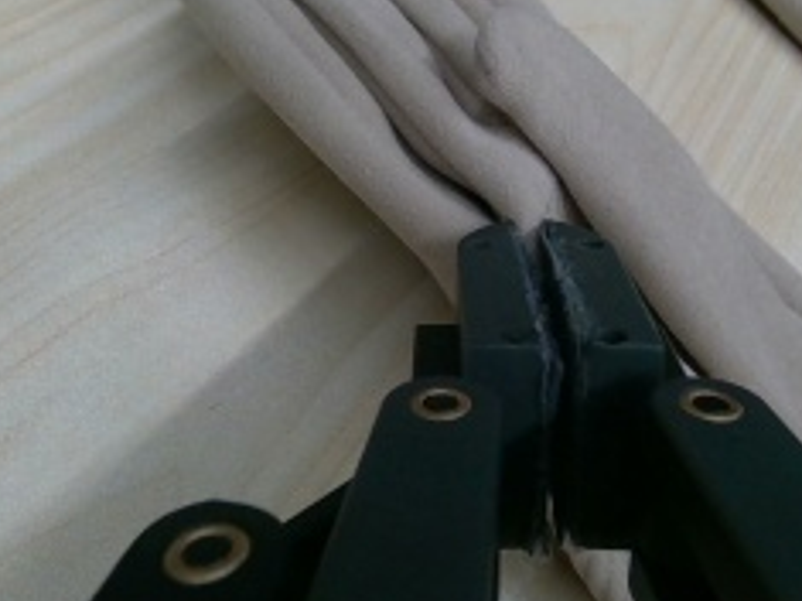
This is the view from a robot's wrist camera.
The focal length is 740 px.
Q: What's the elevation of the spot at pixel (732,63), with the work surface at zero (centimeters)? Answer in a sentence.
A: Relative to the work surface, the height of the spot at pixel (732,63) is 0.0cm.
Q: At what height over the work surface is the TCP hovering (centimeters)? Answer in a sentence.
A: To bring its tips level with the work surface, the hand must descend 2.7cm.
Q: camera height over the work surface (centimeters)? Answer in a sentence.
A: The lens's height over the work surface is 12.1cm.
